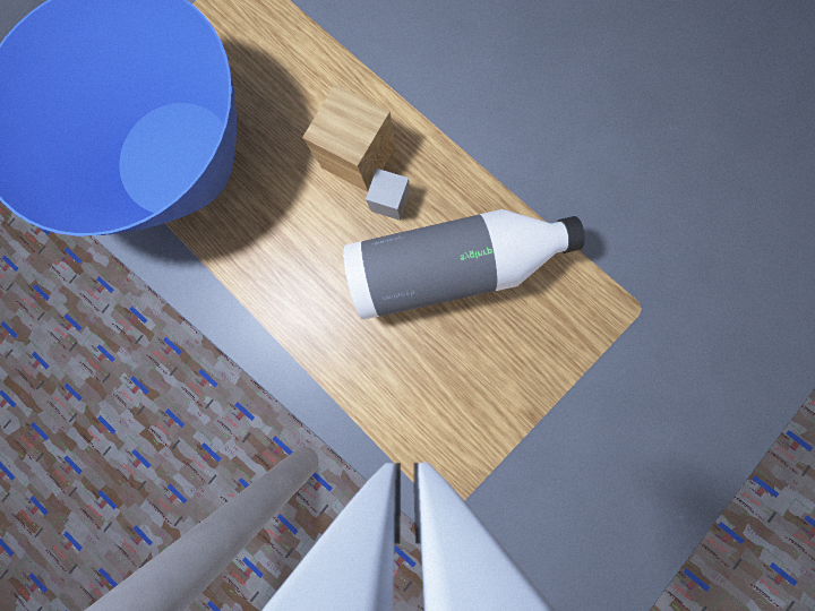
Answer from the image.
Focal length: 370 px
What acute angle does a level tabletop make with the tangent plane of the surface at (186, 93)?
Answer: 58°.
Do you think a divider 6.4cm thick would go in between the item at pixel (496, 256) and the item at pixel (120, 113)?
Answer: Yes.
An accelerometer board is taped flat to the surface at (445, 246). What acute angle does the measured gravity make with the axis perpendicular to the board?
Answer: 10°.
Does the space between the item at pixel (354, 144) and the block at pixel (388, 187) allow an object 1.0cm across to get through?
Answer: No.
